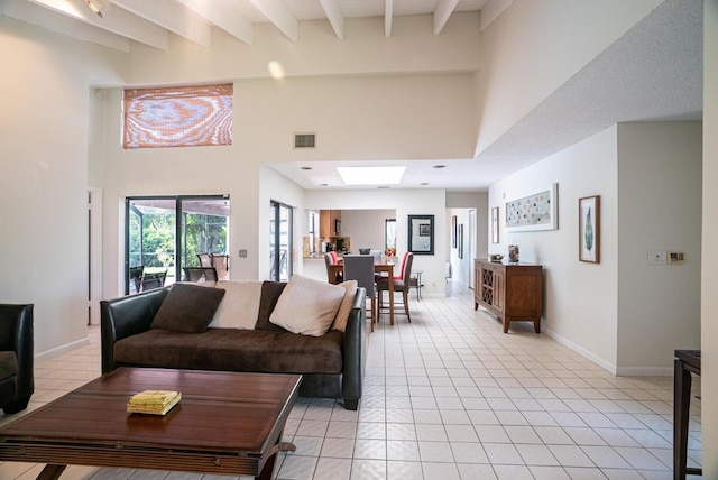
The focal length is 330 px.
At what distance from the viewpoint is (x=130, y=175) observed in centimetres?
480

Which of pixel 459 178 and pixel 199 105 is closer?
pixel 199 105

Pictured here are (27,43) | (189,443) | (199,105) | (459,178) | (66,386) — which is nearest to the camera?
(189,443)

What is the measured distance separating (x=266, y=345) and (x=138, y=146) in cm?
404

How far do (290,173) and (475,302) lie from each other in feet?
12.9

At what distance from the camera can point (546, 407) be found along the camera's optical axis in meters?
2.48

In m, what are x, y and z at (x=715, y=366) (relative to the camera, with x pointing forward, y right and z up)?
(1.36, 1.46, -0.52)

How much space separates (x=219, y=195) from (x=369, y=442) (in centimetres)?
388

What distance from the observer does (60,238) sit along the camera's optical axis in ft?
11.7

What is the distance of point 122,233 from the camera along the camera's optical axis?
193 inches

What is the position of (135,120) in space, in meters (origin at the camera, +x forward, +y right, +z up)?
(4.81, -3.25, 1.74)

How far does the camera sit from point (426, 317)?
531 cm

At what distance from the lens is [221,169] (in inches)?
184

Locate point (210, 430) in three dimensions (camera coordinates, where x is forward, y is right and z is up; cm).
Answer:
(142, -64, -81)

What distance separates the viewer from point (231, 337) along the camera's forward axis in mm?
2670

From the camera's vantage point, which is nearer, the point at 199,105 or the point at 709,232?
the point at 709,232

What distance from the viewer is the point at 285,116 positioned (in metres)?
4.58

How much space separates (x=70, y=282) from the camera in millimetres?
3686

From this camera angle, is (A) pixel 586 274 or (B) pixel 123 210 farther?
(B) pixel 123 210

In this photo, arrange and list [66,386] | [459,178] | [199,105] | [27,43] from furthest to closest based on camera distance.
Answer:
[459,178], [199,105], [27,43], [66,386]

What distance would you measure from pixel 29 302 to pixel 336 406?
10.7ft

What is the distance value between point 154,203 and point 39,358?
2.37m

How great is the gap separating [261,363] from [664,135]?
158 inches
